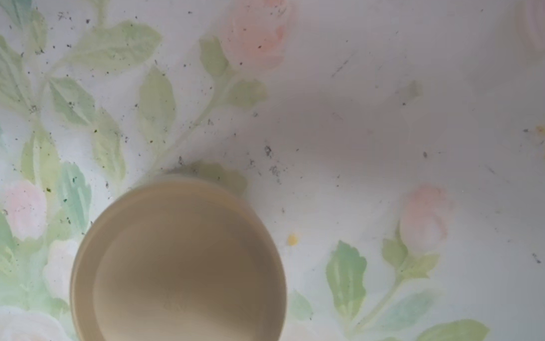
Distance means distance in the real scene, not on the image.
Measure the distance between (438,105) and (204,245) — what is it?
192mm

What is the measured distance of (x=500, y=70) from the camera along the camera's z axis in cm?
26.2

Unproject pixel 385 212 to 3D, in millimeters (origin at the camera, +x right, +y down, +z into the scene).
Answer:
(71, 28, 250)

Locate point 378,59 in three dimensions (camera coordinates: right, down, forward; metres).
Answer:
(0.061, -0.062, 0.245)

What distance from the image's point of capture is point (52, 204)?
19.8 cm

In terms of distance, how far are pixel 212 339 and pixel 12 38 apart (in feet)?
0.696

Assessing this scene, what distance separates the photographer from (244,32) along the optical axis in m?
0.225

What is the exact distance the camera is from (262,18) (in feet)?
0.745

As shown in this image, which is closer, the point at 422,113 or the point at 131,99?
the point at 131,99

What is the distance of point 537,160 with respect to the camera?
271 mm

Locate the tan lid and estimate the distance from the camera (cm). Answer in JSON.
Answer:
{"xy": [179, 294], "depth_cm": 12.1}

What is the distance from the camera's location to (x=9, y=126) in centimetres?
19.1

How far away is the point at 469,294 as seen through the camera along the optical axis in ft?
0.881

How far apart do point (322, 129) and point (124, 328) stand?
6.71 inches

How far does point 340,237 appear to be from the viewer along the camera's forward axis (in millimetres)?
245

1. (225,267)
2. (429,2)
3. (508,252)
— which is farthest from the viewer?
(508,252)

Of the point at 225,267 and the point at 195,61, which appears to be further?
the point at 195,61

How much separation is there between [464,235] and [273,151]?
139 millimetres
